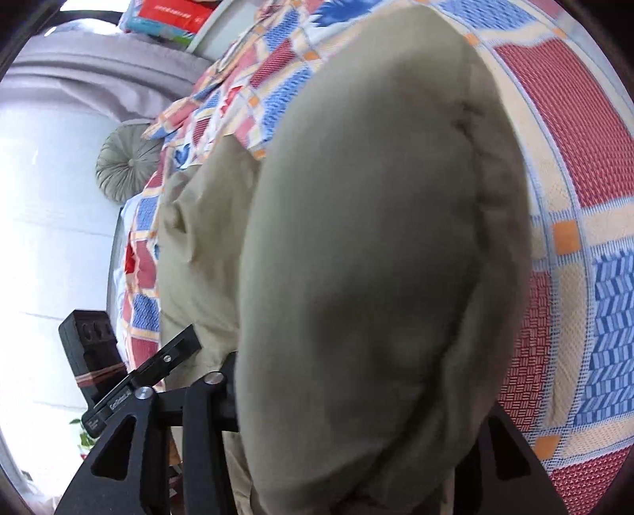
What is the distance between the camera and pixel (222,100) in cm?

approx. 41.0 cm

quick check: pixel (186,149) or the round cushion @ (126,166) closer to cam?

pixel (186,149)

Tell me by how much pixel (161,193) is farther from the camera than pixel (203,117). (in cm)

approx. 9.7 cm

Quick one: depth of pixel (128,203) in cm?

approx. 75.0 cm

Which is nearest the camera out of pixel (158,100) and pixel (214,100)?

pixel (214,100)

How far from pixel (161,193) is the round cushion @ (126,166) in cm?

approx. 44.5 cm

